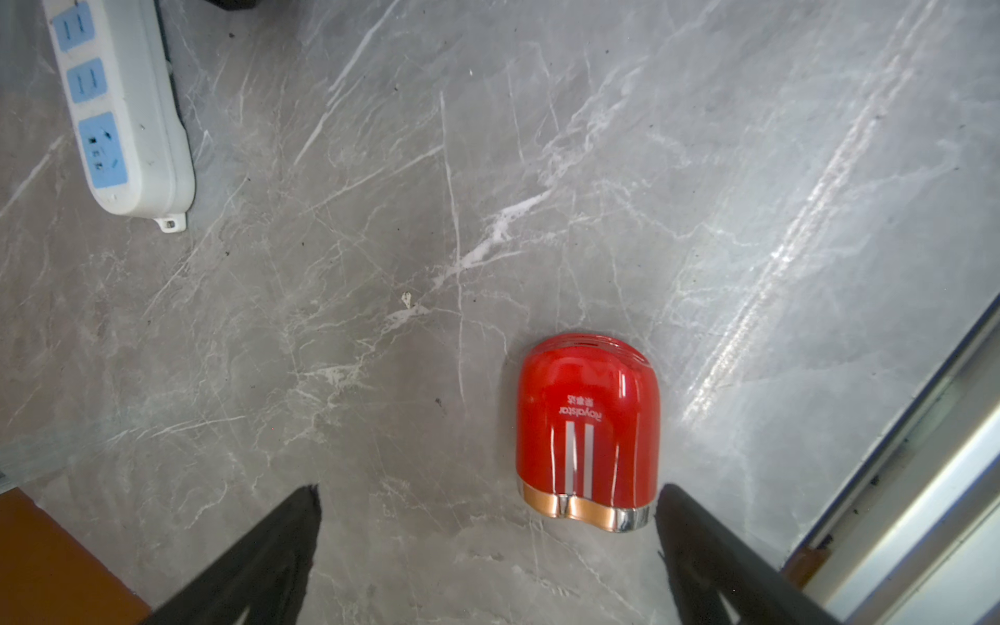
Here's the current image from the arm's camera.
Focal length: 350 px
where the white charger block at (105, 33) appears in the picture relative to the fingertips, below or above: above
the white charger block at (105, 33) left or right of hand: left
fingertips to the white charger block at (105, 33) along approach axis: 5.9 inches
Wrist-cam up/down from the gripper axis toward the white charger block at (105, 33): up
